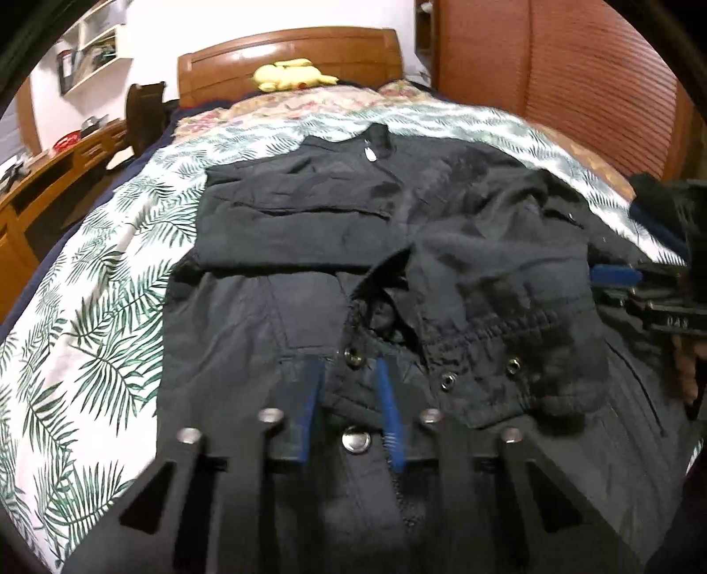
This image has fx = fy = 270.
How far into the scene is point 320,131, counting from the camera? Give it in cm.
57.0 cm

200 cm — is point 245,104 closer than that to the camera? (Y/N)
Y

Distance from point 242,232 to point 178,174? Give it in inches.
14.6 in

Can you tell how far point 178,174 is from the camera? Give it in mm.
427 mm

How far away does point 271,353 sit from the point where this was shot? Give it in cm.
15.1 cm

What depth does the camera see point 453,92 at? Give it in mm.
1129 mm

